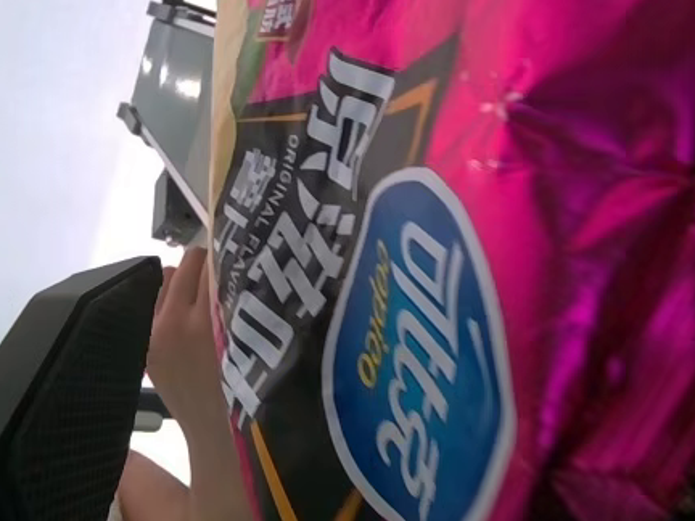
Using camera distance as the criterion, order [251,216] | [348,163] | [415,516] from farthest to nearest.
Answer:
[251,216]
[348,163]
[415,516]

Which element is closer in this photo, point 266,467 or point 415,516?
point 415,516

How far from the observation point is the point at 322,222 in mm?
103

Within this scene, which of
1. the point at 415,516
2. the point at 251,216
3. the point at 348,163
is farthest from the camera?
the point at 251,216

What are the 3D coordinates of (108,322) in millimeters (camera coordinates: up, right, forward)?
(-8, -31, 82)

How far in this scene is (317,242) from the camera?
10.4 centimetres

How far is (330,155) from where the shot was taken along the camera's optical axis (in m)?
0.103

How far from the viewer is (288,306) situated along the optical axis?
0.356 ft

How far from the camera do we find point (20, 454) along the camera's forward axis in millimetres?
61

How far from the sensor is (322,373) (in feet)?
0.308

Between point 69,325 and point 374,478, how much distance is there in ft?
0.135

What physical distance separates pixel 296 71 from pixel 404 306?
62mm

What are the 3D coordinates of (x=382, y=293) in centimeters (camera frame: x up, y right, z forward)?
(-0.4, 0.4, 8.1)

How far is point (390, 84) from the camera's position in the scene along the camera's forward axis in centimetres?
8.7

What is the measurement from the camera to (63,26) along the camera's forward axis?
29.89 inches

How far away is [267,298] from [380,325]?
0.039m

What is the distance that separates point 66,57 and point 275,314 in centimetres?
80.1

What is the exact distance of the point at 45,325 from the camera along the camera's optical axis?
7.3 cm

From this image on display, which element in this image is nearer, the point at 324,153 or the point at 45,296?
the point at 45,296

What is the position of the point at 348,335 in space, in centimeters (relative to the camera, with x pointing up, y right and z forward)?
(-1.0, 0.0, 8.9)

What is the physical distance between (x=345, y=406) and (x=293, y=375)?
0.018 m

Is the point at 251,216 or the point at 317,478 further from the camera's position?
the point at 251,216

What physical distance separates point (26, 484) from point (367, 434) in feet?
0.129
